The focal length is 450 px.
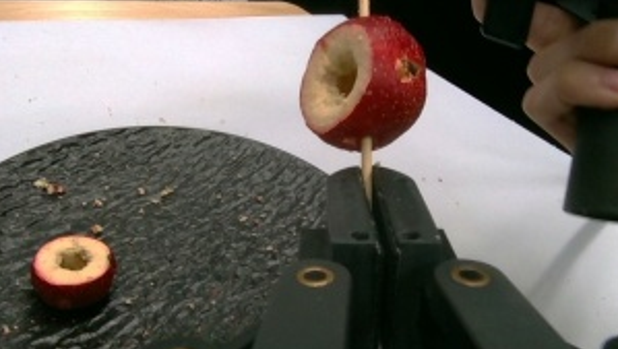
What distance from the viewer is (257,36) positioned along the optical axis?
0.475 meters

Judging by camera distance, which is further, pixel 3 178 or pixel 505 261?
pixel 505 261

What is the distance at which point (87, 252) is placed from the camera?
181 millimetres

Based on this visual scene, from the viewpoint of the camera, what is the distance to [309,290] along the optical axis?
0.222ft

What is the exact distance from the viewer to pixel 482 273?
70mm

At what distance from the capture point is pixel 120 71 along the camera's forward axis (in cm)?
34.8

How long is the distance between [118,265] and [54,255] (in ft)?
0.101

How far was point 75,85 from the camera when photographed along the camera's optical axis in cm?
31.6

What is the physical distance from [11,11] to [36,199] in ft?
0.935

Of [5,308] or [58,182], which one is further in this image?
[58,182]

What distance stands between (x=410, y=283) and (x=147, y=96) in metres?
0.297

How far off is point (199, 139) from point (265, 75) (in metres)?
0.157

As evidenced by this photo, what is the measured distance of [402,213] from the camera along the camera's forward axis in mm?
84

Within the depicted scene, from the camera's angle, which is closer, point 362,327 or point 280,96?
point 362,327

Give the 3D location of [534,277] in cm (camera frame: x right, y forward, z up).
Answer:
(14.5, 28.2, -6.6)

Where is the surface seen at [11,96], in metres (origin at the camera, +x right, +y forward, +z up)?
(-0.188, 0.288, 0.050)

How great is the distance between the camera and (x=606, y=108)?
140mm

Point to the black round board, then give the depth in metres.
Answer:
(193, 201), 0.241 metres
